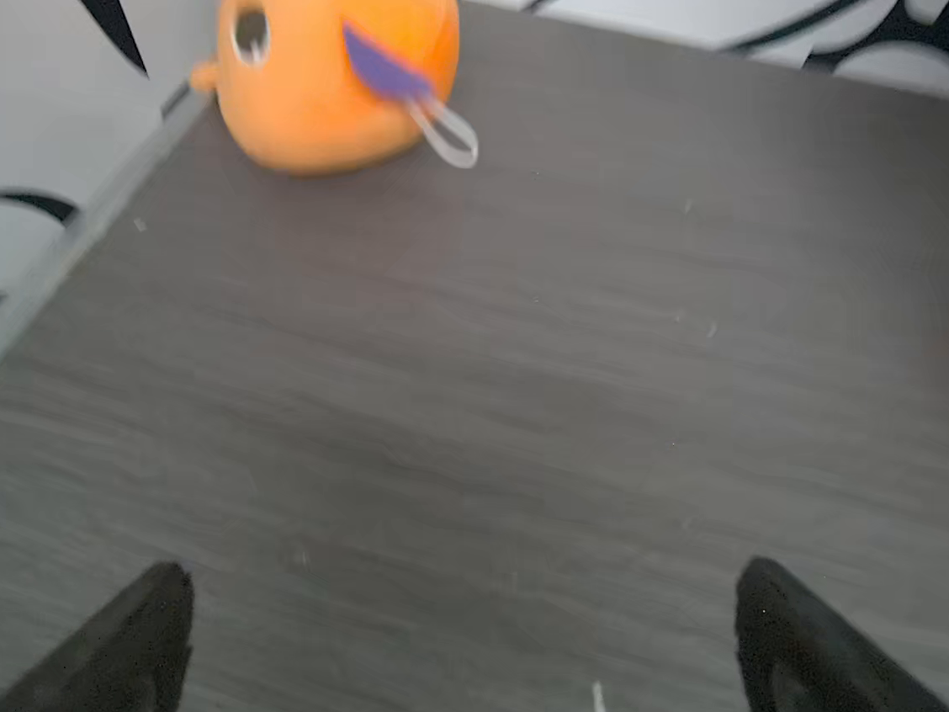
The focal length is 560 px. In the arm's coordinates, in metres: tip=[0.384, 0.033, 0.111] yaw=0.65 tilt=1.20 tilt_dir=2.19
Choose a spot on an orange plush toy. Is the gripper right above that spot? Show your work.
Orange plush toy: at (338, 7)
Where the gripper would land: (431, 688)
Gap right in the image ≈ -0.043 m
Gap up in the image ≈ 0.192 m
Image right, in the arm's axes = (cos(yaw), sin(yaw)) = (cos(0.65), sin(0.65)) = (0.796, 0.605)
Image up, in the arm's axes = (-sin(yaw), cos(yaw)) = (-0.605, 0.796)
Move = gap right × image right + gap up × image up = -0.043 × (0.796, 0.605) + 0.192 × (-0.605, 0.796) = (-0.150, 0.127) m
Target = tip + move = (0.384, 0.033) + (-0.150, 0.127) = (0.234, 0.160) m
Length of the move = √((-0.150)² + 0.127²) = 0.197 m
Lined up (within 0.02 m)? 0.197 ≥ 0.02, so no
